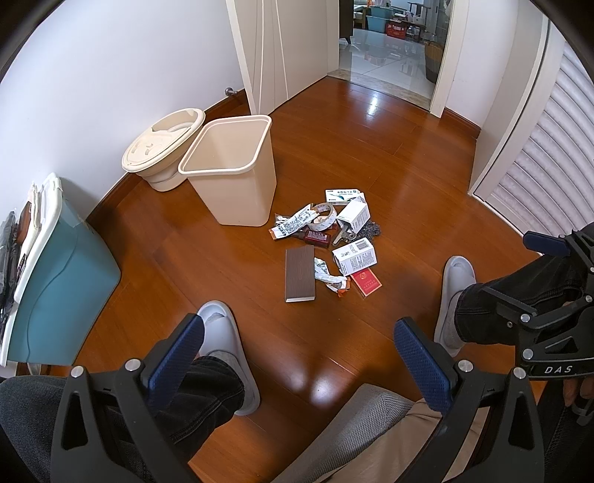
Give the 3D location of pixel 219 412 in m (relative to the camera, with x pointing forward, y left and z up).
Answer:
(0.281, 0.120, -0.250)

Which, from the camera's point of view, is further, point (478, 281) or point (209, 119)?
point (209, 119)

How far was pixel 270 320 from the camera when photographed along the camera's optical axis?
56.1 centimetres

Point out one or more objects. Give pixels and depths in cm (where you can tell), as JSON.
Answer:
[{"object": "open doorway", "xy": [390, 41]}, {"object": "brown box", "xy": [300, 274], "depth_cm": 57.1}, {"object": "teal storage box", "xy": [56, 282]}, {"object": "red packet", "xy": [366, 282], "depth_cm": 56.5}, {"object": "beige lidded pot", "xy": [163, 151], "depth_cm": 63.0}, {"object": "empty beige bin", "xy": [232, 168]}]

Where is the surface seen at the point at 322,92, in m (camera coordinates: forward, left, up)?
(1.109, -0.154, 0.945)

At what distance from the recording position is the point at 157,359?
7.1 cm

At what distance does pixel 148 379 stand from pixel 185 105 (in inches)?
46.86

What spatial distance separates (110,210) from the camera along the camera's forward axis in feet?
2.60

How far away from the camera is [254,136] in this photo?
60.8cm

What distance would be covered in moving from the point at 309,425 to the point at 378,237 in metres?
0.55

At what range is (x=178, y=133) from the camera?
0.67 m

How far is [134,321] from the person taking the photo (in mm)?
574

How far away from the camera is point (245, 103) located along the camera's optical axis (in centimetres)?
110.3

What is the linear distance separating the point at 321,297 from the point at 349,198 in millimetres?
319

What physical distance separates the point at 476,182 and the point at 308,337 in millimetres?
834

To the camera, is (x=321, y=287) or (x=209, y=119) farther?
(x=209, y=119)

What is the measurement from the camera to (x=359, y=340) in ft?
1.71

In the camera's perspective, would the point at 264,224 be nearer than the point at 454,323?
No
